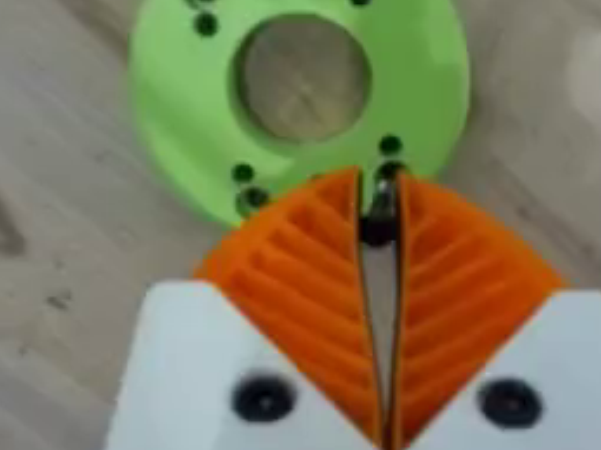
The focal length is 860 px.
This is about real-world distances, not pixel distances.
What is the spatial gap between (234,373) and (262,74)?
0.11 m

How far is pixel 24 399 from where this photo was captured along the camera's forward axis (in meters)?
0.28

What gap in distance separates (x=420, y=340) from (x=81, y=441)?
0.519 feet

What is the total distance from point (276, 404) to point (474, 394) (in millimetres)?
33

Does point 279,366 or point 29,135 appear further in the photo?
point 29,135

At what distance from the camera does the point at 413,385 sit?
0.501ft

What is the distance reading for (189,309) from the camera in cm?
16.2

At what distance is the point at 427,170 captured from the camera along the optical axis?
0.23 m

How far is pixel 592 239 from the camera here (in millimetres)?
251

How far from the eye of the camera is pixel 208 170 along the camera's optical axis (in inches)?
9.11

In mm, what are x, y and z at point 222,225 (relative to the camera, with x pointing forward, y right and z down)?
(256, -23, 0)

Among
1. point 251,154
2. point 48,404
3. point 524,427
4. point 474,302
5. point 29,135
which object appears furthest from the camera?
point 48,404

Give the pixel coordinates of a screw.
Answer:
(373, 225)

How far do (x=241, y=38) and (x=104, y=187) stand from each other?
0.215 ft

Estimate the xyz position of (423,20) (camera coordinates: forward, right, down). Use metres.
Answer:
(0.215, 0.031, -0.052)

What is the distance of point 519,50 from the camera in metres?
0.23

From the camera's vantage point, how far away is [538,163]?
245 millimetres

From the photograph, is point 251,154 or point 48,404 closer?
point 251,154
